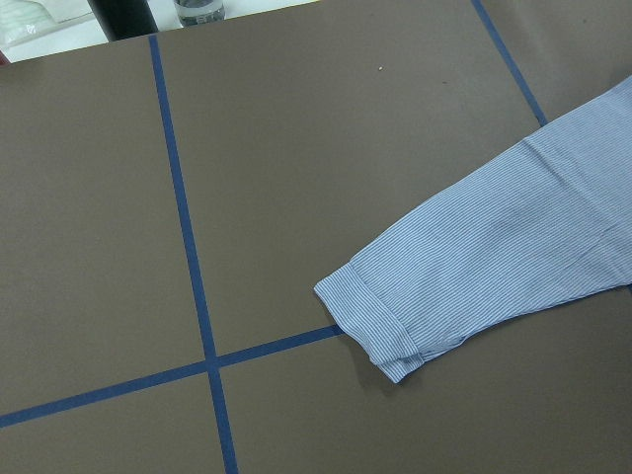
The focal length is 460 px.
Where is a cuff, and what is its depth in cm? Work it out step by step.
Position in the image: (360, 315)
Endpoints: (329, 276), (410, 372)
Span in the image = √((410 − 329)² + (372 − 276)²) = 126 px
True span ≈ 11.2 cm
Depth = focal length × true span / span in the image = 460 × 11.2 / 126 = 40.9 cm
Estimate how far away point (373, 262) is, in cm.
44.4
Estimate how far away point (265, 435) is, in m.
0.386
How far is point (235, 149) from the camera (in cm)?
49.1
